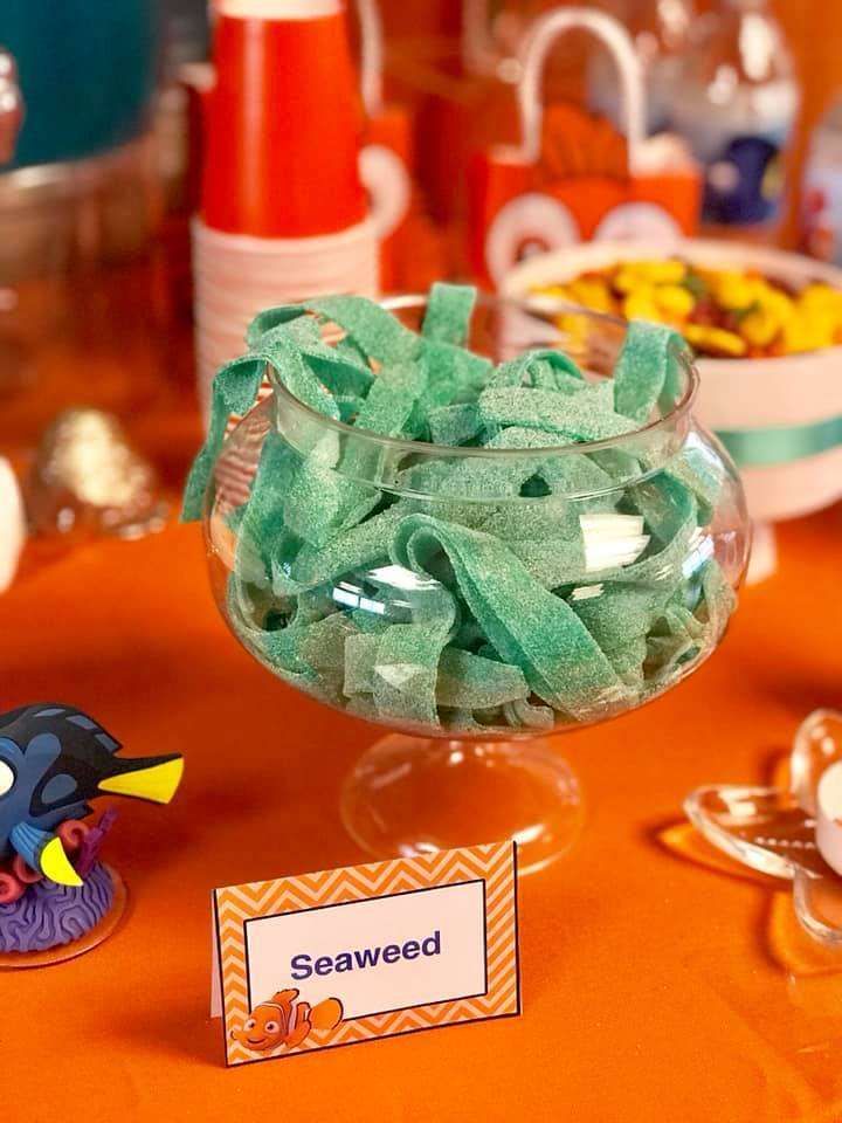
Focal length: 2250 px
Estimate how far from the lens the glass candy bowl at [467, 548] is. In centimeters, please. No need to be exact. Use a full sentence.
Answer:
The camera is separated from the glass candy bowl at [467, 548] by 65cm.
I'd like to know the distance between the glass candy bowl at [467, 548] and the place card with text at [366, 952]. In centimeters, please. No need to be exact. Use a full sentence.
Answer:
The straight-line distance between the glass candy bowl at [467, 548] and the place card with text at [366, 952] is 12cm.
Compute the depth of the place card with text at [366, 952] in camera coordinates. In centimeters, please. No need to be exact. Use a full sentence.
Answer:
The camera sees the place card with text at [366, 952] at a depth of 67cm.
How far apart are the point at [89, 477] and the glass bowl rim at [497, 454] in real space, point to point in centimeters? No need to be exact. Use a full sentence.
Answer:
The point at [89, 477] and the glass bowl rim at [497, 454] are 34cm apart.
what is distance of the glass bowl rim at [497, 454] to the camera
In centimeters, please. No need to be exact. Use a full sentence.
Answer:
The image puts the glass bowl rim at [497, 454] at a depth of 66cm.
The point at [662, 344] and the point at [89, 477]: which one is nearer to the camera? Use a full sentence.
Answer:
Comparing how far the point at [662, 344] and the point at [89, 477] are from the camera, the nearer is the point at [662, 344].
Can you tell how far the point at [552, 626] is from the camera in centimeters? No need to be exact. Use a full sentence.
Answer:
Relative to the camera, the point at [552, 626] sits at a depth of 65cm.
